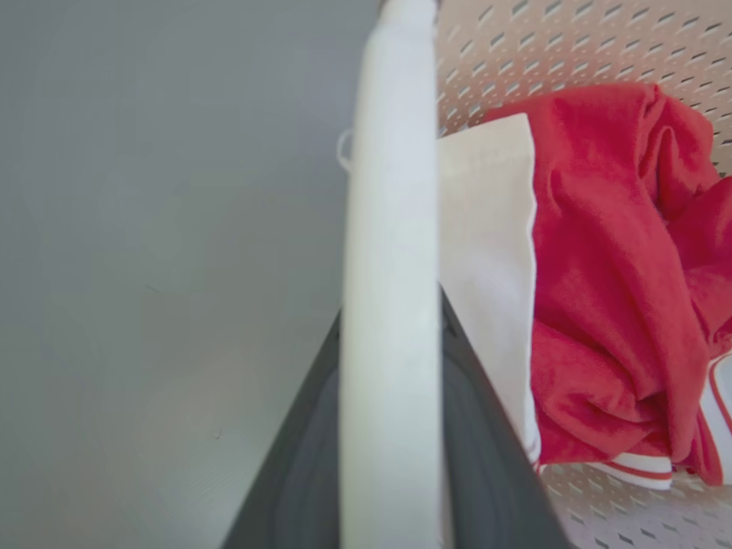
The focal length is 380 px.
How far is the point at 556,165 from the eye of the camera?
118 millimetres

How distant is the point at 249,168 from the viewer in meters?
0.192

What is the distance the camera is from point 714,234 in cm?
11.9

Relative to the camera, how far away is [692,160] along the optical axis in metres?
0.136

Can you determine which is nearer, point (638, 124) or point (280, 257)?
point (638, 124)

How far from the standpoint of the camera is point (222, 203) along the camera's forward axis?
190mm

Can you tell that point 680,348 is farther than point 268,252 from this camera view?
No

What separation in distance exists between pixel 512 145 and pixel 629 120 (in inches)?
2.08

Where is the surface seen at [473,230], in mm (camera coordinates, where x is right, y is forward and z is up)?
(31, 107, 13)

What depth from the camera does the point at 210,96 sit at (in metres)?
0.190

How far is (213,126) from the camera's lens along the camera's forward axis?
19.0 centimetres

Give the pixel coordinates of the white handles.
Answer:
(388, 268)

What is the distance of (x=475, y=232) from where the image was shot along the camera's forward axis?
10.7cm

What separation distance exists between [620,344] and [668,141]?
84 mm

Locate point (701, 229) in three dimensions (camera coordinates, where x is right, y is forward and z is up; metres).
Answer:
(0.119, 0.123, 0.016)

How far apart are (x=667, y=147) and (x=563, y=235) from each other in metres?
0.066

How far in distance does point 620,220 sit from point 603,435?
7.4 centimetres
